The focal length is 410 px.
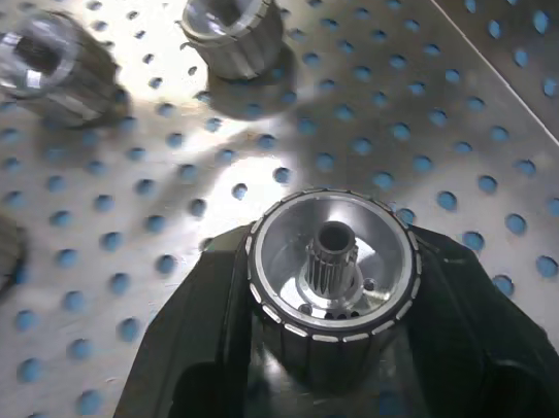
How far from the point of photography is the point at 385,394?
0.094m

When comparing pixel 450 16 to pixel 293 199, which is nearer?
pixel 293 199

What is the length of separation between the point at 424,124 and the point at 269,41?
0.063 metres

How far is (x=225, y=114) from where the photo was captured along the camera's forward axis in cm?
14.2

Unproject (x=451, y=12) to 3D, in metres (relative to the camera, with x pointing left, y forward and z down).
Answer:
(-0.066, 0.153, -0.076)

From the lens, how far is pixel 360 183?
0.411 feet

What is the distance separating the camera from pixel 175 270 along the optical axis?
11.8cm

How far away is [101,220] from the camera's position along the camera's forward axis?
128 mm

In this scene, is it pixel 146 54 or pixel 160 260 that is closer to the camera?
pixel 160 260

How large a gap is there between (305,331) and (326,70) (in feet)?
0.336

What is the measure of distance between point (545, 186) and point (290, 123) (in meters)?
0.082

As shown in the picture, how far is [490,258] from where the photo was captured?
0.362ft

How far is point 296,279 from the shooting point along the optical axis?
0.292 feet

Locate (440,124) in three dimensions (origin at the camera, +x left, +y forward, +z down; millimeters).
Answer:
(-54, 132, -28)

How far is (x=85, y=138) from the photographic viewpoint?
0.470 ft

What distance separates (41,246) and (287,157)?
8.3 cm

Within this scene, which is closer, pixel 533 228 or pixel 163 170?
pixel 533 228

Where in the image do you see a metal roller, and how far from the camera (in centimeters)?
[334,281], 8.3 centimeters
